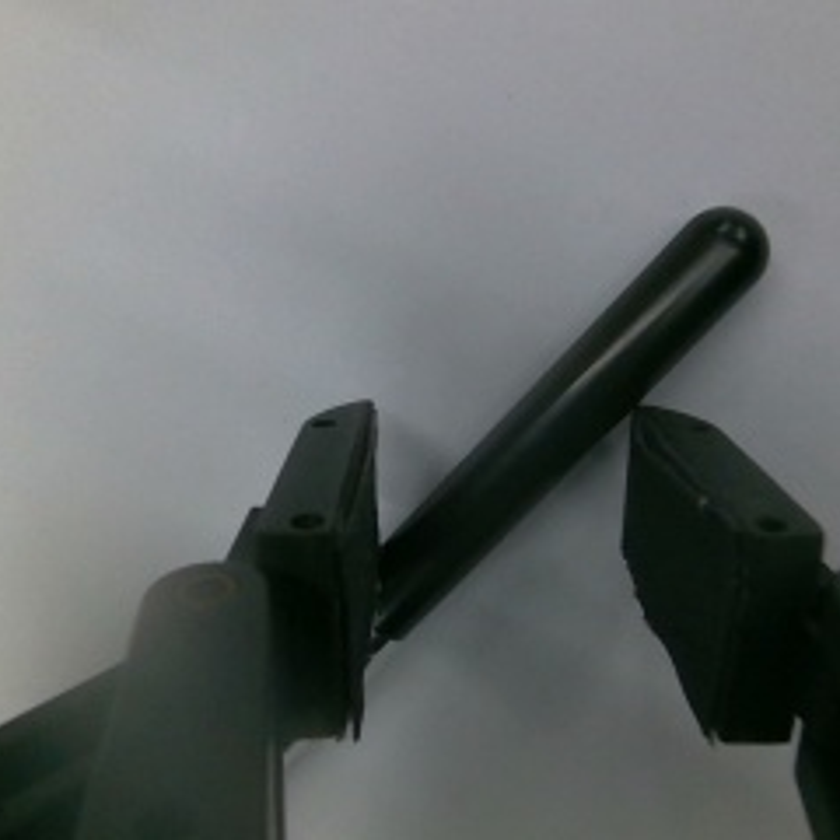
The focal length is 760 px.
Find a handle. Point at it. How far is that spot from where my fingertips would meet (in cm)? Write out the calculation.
Where the fingertips would meet: pixel (497, 463), depth ≈ 11.2 cm
Handle: pixel (572, 411), depth ≈ 10.1 cm
Ahead = object depth - fingertip depth = 10.1 - 11.2 = -1.1 cm
Right of the fingertips ≈ 0.9 cm
Down from the fingertips ≈ -0.7 cm
Distance = √(ahead² + right² + down²) = √((-1.1)² + 0.9² + (-0.7)²) = 1.6 cm
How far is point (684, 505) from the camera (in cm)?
7.5
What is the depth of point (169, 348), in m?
0.121
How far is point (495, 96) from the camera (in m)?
0.107
